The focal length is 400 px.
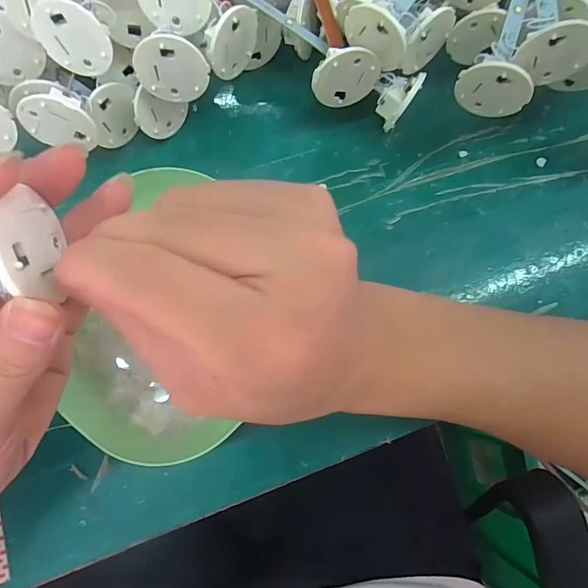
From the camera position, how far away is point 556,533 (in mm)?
349

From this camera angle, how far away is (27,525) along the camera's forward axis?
0.210m

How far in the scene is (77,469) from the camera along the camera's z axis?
21.5 cm

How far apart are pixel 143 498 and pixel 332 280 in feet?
0.596

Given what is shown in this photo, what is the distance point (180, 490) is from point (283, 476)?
0.056 metres

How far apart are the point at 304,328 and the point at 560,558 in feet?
1.314

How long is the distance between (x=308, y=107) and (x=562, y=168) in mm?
179

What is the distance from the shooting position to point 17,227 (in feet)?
0.382

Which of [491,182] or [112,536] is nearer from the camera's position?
[112,536]

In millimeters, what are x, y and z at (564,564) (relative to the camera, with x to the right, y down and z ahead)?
(232, 231, 342)

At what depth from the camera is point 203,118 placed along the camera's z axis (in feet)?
0.880

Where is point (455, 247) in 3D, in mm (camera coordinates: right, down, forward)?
(103, -30, 255)

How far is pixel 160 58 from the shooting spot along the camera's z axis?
21.1cm

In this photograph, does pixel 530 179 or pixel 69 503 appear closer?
pixel 69 503

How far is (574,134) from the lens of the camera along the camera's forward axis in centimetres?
27.9

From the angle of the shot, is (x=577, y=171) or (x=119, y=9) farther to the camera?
(x=577, y=171)

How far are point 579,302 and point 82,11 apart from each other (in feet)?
1.079

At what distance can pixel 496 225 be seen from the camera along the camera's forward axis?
0.261 m

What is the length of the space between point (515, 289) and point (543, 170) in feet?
0.292

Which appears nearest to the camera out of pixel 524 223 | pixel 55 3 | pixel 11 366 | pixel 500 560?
pixel 11 366

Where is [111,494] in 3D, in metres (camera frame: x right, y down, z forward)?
(-0.098, 0.108, 0.215)

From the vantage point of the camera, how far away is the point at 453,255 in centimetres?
25.4

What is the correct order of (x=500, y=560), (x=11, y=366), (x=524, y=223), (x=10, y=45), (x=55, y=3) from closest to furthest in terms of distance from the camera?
1. (x=11, y=366)
2. (x=55, y=3)
3. (x=10, y=45)
4. (x=524, y=223)
5. (x=500, y=560)
